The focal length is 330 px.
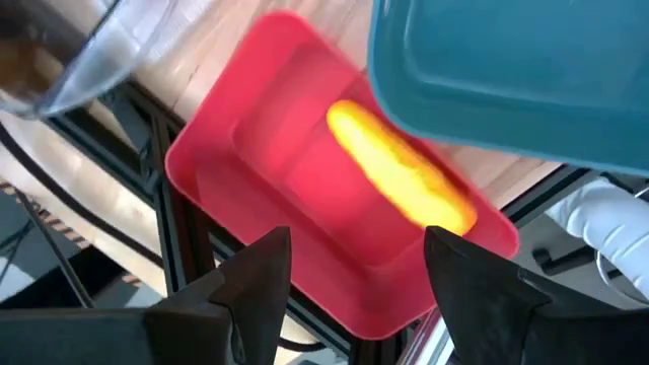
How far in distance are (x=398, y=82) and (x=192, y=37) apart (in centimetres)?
15.4

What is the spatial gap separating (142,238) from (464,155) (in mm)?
313

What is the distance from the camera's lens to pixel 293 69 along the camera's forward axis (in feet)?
0.765

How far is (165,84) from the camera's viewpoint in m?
0.257

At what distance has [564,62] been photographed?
0.200 metres

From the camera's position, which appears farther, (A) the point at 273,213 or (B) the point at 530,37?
(A) the point at 273,213

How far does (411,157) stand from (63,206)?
0.349m

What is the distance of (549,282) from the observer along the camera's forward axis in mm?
67

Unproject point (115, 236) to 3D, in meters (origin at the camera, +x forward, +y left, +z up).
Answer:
(0.326, 0.213, -0.051)

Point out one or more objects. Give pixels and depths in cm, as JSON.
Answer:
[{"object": "teal basket", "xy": [527, 70], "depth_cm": 20.5}, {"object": "red basket", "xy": [254, 193], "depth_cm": 26.3}]

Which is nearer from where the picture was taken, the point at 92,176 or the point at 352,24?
the point at 352,24

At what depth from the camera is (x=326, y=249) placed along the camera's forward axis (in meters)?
0.277

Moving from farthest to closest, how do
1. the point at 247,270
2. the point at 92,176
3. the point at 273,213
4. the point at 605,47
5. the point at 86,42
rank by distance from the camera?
the point at 92,176 > the point at 273,213 > the point at 605,47 > the point at 86,42 > the point at 247,270

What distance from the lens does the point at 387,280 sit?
279mm

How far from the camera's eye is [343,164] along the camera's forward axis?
0.257m

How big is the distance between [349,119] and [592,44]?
0.151m

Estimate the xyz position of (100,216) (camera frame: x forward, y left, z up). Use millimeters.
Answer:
(330, 230, -31)

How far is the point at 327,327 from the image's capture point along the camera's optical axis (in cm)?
27.7
